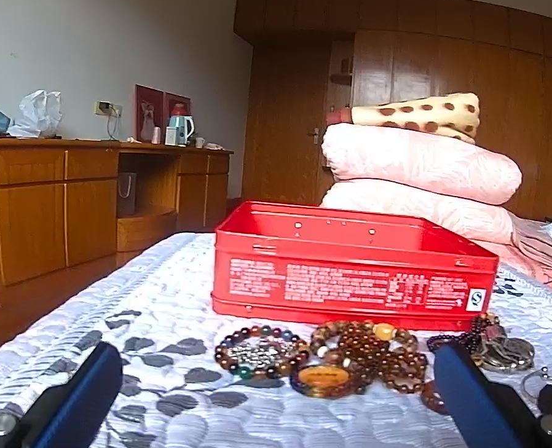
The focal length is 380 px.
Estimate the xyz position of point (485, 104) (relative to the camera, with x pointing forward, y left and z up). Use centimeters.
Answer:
(314.4, -203.5, 118.6)

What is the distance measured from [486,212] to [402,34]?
2.974 m

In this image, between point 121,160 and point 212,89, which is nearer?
point 121,160

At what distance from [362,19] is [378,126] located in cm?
289.3

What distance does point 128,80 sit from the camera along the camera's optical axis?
2474mm

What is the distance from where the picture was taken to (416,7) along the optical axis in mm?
3189

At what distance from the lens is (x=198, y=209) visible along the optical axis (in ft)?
9.250

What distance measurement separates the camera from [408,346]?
0.797ft

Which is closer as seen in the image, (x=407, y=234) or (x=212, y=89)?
(x=407, y=234)

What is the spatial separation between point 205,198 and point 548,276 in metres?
2.466

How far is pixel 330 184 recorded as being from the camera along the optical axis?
4153 millimetres

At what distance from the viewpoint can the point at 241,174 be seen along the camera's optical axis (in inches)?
177.93

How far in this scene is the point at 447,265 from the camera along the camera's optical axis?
28.2 cm

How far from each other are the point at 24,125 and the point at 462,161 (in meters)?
1.781

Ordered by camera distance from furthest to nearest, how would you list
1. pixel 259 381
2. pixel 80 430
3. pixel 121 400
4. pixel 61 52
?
pixel 61 52, pixel 259 381, pixel 121 400, pixel 80 430

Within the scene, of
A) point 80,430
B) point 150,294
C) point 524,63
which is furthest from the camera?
point 524,63

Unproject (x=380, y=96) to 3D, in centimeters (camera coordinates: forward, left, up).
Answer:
(347.0, -102.4, 125.8)

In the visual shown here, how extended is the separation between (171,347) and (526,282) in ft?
1.588

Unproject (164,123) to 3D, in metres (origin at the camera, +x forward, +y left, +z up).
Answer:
(2.963, 0.922, 0.841)

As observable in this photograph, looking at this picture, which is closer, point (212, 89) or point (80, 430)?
point (80, 430)

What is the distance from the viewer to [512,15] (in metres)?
2.860

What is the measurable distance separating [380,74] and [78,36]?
2.737 meters

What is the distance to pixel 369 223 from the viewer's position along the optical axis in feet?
1.656
